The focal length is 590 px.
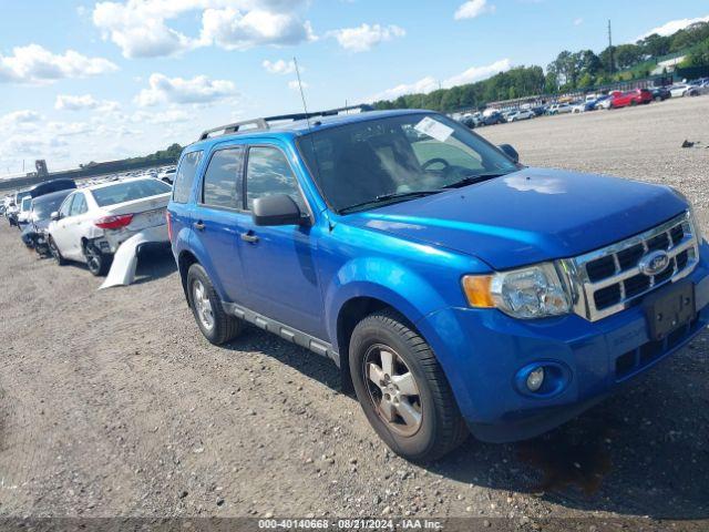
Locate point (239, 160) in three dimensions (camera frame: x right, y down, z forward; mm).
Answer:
(-932, -860, 4793)

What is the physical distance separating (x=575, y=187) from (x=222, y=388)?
322 centimetres

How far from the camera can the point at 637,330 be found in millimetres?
2896

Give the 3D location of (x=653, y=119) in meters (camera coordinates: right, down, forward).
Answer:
(15.44, -7.59, 30.48)

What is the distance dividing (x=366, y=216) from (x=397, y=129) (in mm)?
1216

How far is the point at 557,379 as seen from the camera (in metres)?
2.81

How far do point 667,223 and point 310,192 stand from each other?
6.94 feet

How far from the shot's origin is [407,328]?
3.14 metres

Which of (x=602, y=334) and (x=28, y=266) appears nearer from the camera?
(x=602, y=334)

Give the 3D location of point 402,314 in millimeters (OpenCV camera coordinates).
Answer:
(258, 258, 3156)

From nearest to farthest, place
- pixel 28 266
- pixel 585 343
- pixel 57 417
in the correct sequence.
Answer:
pixel 585 343
pixel 57 417
pixel 28 266

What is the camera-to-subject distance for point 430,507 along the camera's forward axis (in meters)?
3.08

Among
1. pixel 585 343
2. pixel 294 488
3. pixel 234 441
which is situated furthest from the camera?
pixel 234 441

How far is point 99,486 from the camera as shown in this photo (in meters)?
3.80

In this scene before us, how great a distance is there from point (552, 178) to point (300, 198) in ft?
5.47

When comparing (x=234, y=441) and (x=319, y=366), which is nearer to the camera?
(x=234, y=441)

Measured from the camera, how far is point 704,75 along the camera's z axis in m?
78.8

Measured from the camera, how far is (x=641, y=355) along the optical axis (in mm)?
2998

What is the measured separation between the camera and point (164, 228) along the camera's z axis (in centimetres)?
1027

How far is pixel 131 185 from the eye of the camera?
1104 centimetres

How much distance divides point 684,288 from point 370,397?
1.85m

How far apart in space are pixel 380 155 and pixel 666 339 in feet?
7.07

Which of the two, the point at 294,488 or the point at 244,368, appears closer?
the point at 294,488
